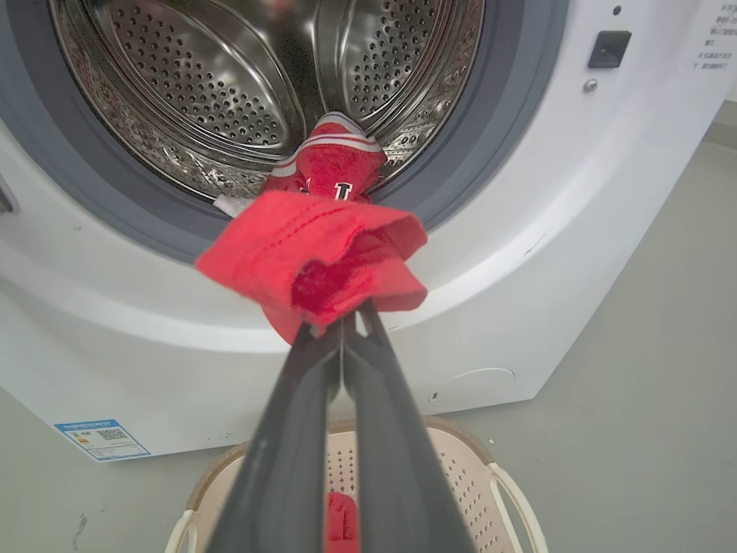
the point at (398, 59) camera distance	58.2 cm
the point at (712, 410) camera distance	57.6 cm
the point at (671, 148) camera distance	27.9 cm
the point at (179, 492) camera distance	48.1 cm
the point at (649, 508) camera distance	48.2 cm
the point at (643, 221) camera distance	33.1 cm
3D distance between the point at (649, 508) and the point at (398, 59)	70.8 cm
spatial distance the point at (671, 148) to the point at (712, 410)	51.2 cm
